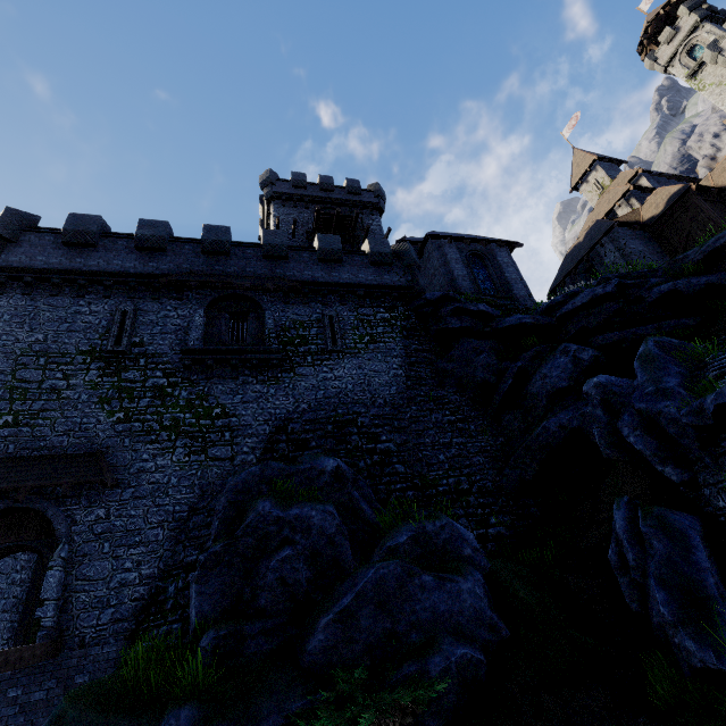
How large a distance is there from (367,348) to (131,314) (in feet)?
35.7

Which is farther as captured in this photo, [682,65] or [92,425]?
[682,65]

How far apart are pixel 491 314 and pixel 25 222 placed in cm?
2331

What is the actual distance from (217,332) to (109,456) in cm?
676

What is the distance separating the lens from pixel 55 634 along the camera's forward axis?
10379mm

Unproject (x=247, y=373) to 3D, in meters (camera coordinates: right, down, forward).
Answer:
(-5.12, 0.43, 16.11)

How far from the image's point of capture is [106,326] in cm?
1582

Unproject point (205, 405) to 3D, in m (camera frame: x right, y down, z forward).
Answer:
(-6.47, 1.70, 14.93)

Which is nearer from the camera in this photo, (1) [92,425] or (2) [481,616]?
(2) [481,616]

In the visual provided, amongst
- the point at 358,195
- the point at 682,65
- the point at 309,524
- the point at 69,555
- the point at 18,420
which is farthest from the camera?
the point at 682,65

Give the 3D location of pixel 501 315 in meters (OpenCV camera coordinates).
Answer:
(7.63, -2.65, 19.96)

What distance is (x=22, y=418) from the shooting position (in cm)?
1318

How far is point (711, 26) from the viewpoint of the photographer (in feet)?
140

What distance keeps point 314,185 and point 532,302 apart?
22350mm

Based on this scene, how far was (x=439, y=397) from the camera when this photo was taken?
678 inches

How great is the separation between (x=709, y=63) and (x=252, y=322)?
5906 centimetres

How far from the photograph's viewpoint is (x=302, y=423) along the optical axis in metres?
15.1

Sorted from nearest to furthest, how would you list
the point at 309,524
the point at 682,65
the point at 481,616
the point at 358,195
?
the point at 481,616 → the point at 309,524 → the point at 358,195 → the point at 682,65

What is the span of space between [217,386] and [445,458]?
10.1m

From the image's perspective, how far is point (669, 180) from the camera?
32671 millimetres

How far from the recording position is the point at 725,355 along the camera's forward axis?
917 centimetres

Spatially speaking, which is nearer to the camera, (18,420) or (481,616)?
(481,616)

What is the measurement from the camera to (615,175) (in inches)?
1501
